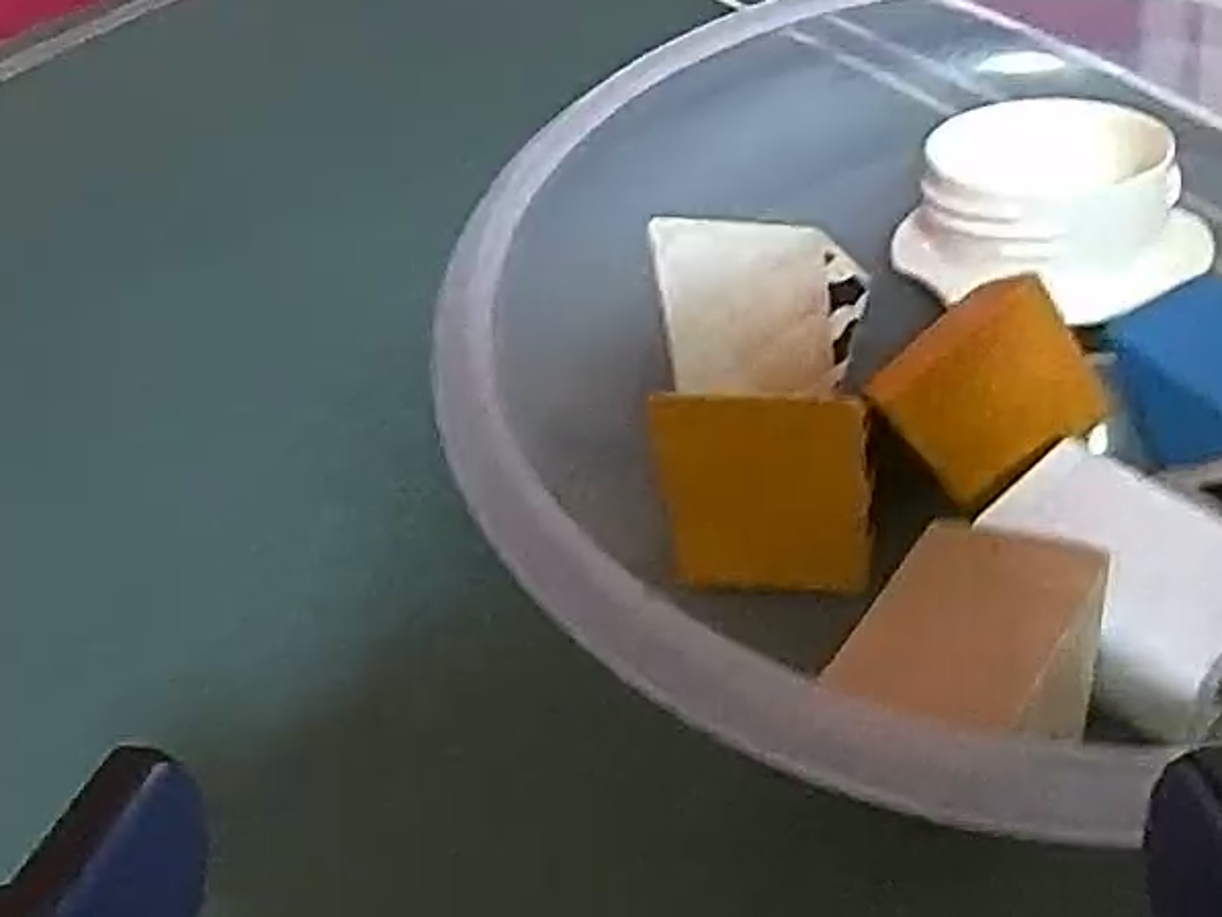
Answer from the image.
Suppose I flip the picture like a mirror. Where does the orange blocks land relative to the tan block near x=963, y=651: right or left?
=> right
Suppose the orange blocks is rotated so it points at the tan block near x=963, y=651. Does it then point left or right in the camera's view?
=> right
If a loop walks image rows from top to bottom, which of the tan block near x=963, y=651 or the orange blocks does it hit first?
=> the orange blocks
A graduated filter darkens the photo progressively toward its bottom edge. Which of the tan block near x=963, y=651 or the orange blocks gets darkened more?
=> the tan block
